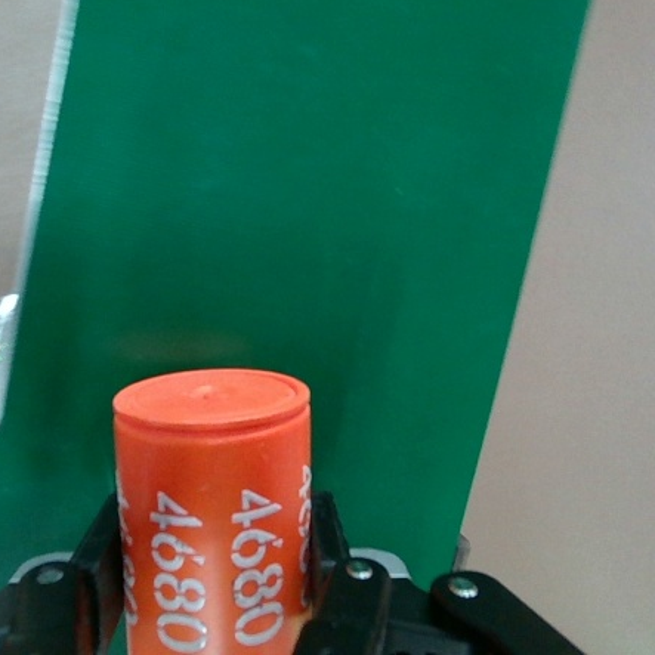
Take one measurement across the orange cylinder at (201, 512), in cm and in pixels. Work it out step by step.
Actual size ≈ 4.2 cm
Edge pixels: (120, 512), (309, 512)
Size in pixels = 309 - 120 = 189 px
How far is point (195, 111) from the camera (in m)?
0.154
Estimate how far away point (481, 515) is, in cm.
28.0
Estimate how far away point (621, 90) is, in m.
0.273
